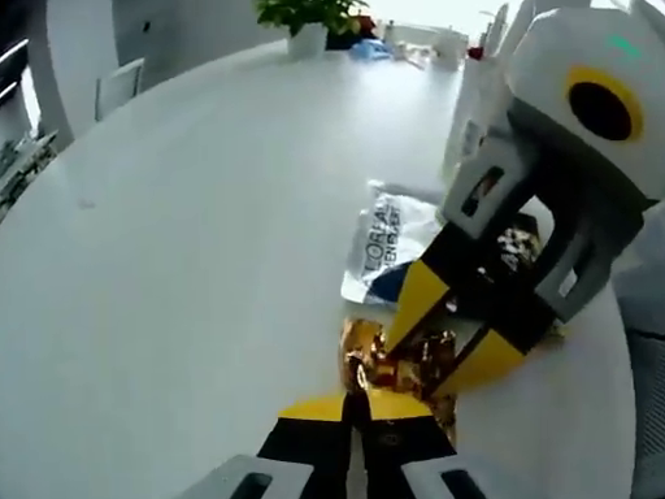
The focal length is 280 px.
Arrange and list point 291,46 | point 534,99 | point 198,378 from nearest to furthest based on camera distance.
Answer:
1. point 534,99
2. point 198,378
3. point 291,46

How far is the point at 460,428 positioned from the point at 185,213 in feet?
0.820

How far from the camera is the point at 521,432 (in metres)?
0.097

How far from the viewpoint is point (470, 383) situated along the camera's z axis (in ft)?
0.326

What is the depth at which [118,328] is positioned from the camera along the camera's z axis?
0.141 metres

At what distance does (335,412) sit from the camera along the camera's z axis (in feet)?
0.268

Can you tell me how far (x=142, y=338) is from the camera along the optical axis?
138 millimetres

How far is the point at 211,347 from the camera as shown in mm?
137

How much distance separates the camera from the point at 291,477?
4.8 centimetres

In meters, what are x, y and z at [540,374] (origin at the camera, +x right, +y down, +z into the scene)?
(0.125, 0.073, 0.117)

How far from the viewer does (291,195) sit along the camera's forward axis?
22.1 centimetres

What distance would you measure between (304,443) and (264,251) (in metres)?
0.135

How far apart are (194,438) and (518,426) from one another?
0.173m

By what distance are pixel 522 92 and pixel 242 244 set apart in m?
0.183

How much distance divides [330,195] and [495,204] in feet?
0.458

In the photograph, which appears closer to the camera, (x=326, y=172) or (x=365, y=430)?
(x=365, y=430)

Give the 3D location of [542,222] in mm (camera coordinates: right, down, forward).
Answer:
(198, -30, 206)

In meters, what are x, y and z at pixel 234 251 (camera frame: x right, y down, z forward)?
(-0.068, 0.001, 0.183)

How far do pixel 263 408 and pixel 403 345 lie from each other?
0.077 meters

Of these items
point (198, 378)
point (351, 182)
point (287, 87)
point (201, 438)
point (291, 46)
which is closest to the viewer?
point (201, 438)

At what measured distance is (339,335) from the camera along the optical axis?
0.142 meters

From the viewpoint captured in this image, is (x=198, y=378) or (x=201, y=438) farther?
(x=198, y=378)

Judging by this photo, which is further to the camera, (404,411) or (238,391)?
(238,391)
